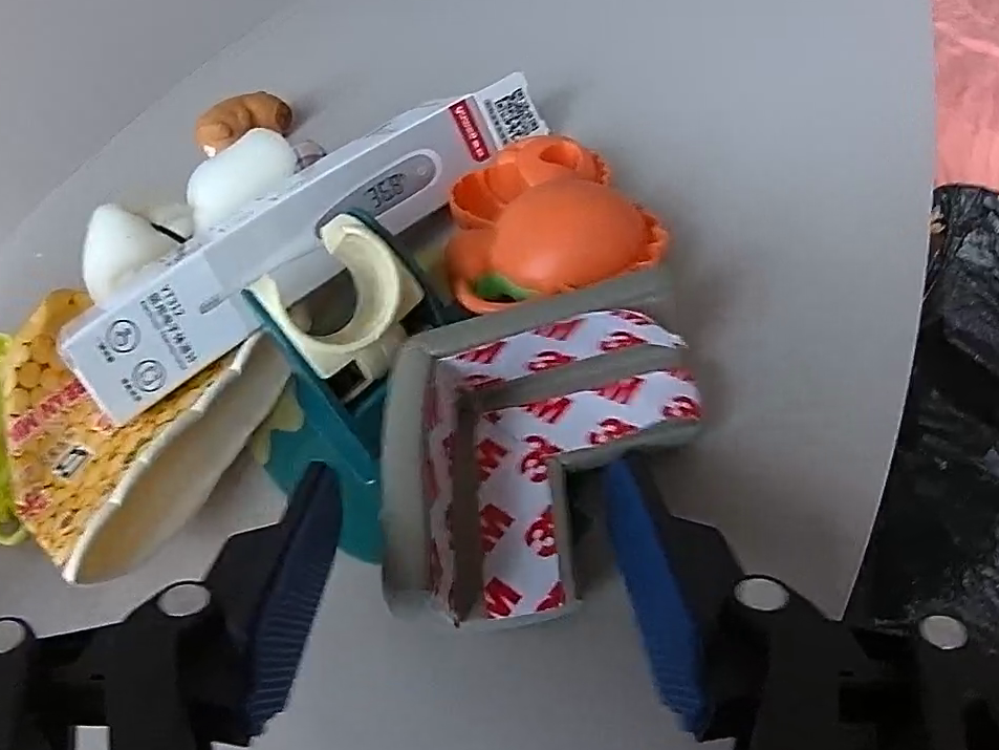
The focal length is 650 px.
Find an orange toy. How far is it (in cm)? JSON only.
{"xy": [543, 225], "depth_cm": 14.5}
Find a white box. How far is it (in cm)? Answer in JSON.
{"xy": [182, 314], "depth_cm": 15.2}
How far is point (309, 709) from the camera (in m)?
0.113
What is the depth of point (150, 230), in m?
0.172
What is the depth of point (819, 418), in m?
0.122
